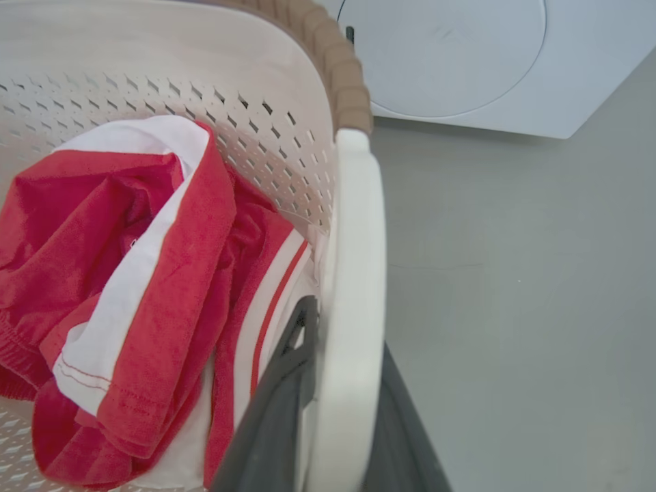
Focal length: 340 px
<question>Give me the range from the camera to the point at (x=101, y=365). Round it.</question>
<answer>approx. 0.10 metres</answer>
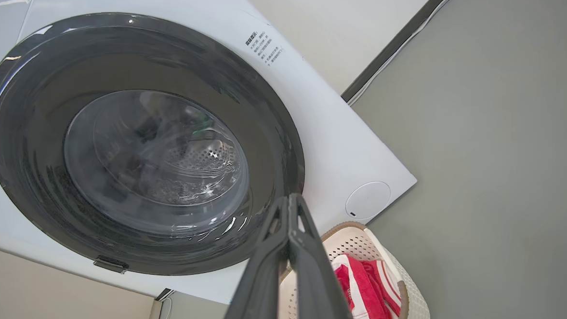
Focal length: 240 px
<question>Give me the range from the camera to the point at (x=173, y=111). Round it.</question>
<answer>approx. 0.43 metres</answer>
